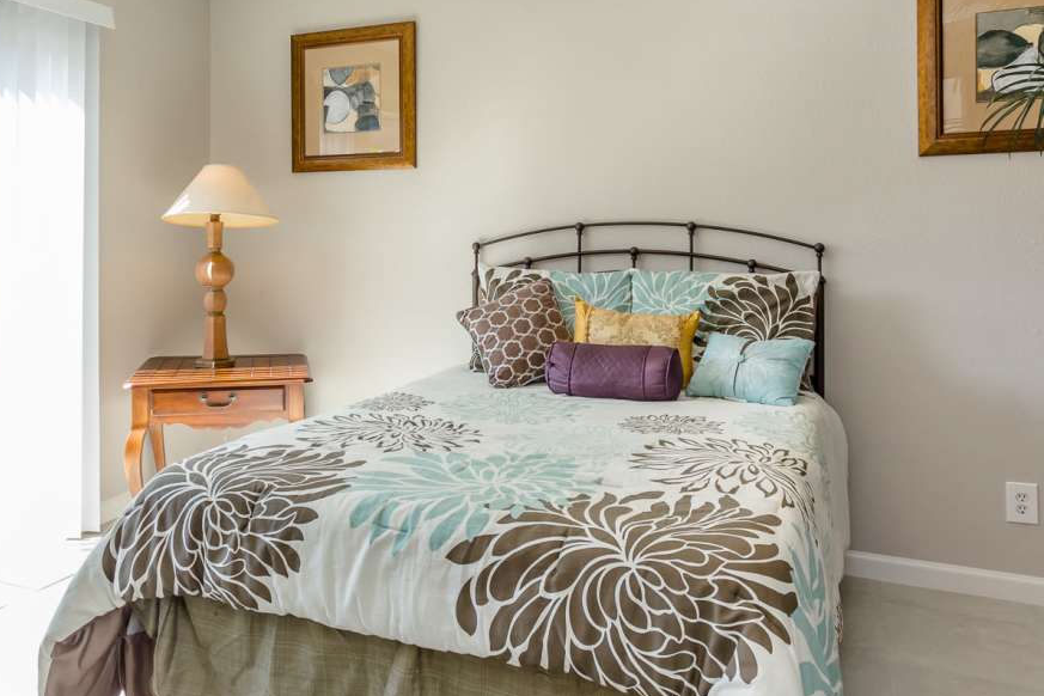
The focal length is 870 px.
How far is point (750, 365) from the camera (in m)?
2.623
